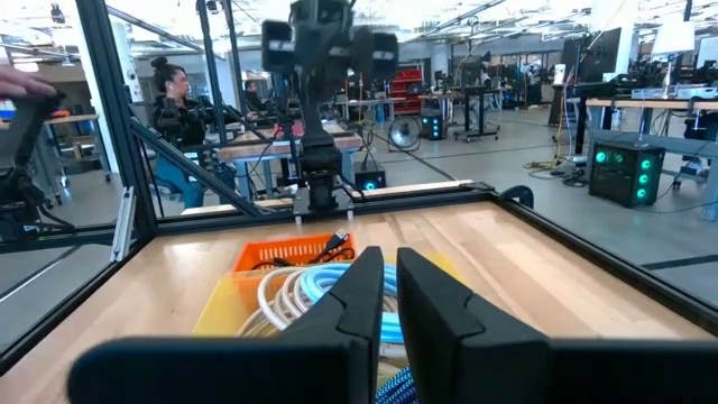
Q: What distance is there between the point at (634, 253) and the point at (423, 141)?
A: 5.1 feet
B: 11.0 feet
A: B: 11.0 feet
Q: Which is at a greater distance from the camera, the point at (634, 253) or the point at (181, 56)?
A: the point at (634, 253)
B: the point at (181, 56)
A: B: the point at (181, 56)
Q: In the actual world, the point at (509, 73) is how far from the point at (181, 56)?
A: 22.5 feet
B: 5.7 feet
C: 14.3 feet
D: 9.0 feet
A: C: 14.3 feet
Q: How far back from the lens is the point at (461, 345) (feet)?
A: 0.2 feet.
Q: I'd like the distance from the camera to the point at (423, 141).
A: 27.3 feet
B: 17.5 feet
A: B: 17.5 feet
